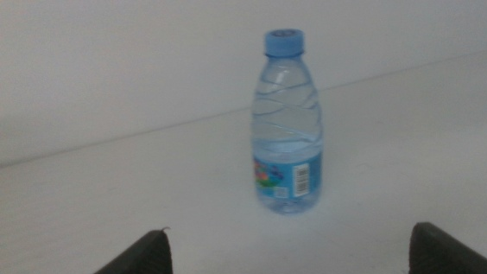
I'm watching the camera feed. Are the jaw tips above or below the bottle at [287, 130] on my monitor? below
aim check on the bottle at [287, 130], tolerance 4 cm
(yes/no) yes
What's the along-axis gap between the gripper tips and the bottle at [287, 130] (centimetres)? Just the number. 20.7
